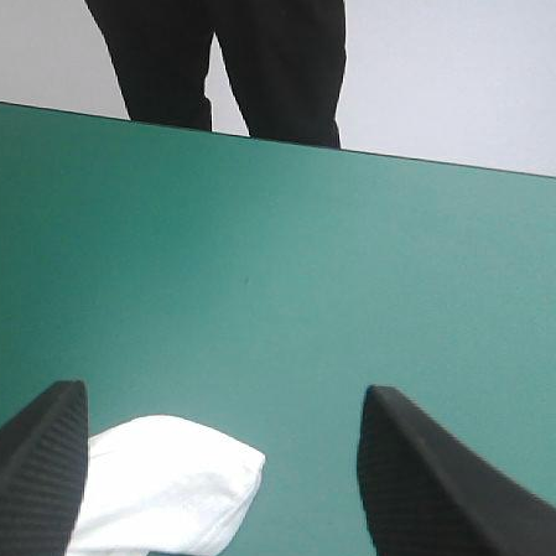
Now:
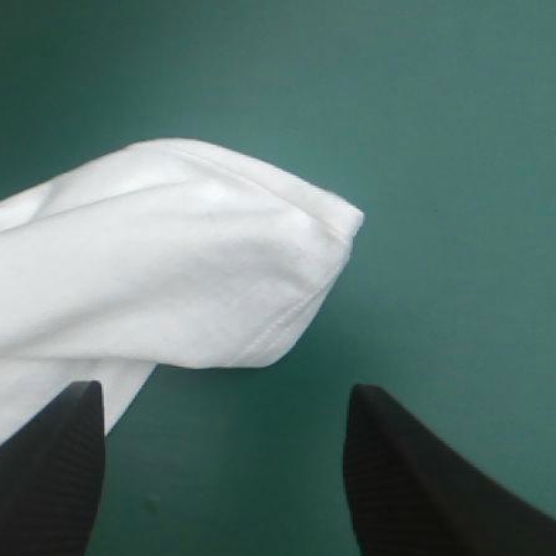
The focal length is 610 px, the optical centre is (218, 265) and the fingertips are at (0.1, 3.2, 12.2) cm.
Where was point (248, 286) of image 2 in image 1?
[202, 500]
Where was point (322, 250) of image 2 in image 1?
[243, 477]
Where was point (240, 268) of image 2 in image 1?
[198, 488]
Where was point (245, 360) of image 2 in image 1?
[201, 549]
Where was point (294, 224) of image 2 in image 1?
[227, 461]
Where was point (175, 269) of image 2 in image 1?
[161, 488]
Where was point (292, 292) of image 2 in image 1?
[228, 502]
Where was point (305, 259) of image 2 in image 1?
[234, 482]
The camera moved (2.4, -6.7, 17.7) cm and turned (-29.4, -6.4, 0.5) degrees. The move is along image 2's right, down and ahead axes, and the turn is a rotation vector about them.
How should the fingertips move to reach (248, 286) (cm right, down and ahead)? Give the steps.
Same point in image 1: (202, 500)
Lens distortion: small
Without the rotation = (202, 500) rotated by (29.4, 6.4, -0.5) degrees = (271, 175)
Disparity in y = 175 - 286 = -111 px
Pixels from centre = 175 - 265 = -90 px
Depth = (focal length × move down - pixels from centre × move ahead) / disparity = (610 × (-6.7) - (-90) × 17.7) / (-111) = (-4087 - (-1593)) / (-111) = -2494 / (-111) = 22.5 cm
Right of the camera = (x - centre x) × depth / focal length = (248 - 218) × 22.5 / 610 = 1.1 cm
Down from the camera = (y - centre y) × depth / focal length = (286 - 265) × 22.5 / 610 = 0.8 cm
Offset = (right, down, depth) - fingertips = (1.1, 0.8, 22.5) - (0.1, 3.2, 12.2) = (1.0, -2.4, 10.3) cm
Between the fingers? no
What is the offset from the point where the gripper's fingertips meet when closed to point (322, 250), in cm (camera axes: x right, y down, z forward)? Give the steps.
Same point in image 1: (243, 477)
Lens distortion: small
Without the rotation = (243, 477) rotated by (29.4, 6.4, -0.5) degrees = (311, 155)
Disparity in y = 155 - 250 = -95 px
Pixels from centre = 155 - 265 = -110 px
Depth = (focal length × move down - pixels from centre × move ahead) / disparity = (610 × (-6.7) - (-110) × 17.7) / (-95) = (-4087 - (-1947)) / (-95) = -2140 / (-95) = 22.5 cm
Right of the camera = (x - centre x) × depth / focal length = (322 - 218) × 22.5 / 610 = 3.8 cm
Down from the camera = (y - centre y) × depth / focal length = (250 - 265) × 22.5 / 610 = -0.6 cm
Offset = (right, down, depth) - fingertips = (3.8, -0.6, 22.5) - (0.1, 3.2, 12.2) = (3.7, -3.8, 10.3) cm
Between the fingers? no
